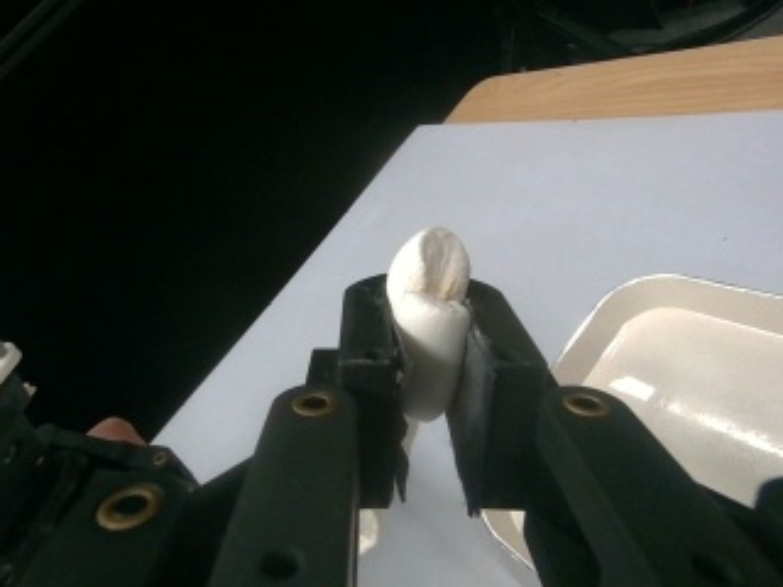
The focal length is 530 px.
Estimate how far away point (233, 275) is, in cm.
104.8
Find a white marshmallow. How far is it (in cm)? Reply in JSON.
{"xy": [429, 321], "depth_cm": 8.9}
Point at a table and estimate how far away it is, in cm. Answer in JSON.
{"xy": [642, 204], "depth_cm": 31.7}
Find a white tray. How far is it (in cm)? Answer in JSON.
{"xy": [730, 368], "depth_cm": 22.9}
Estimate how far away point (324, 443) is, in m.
0.061
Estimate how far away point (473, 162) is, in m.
0.464
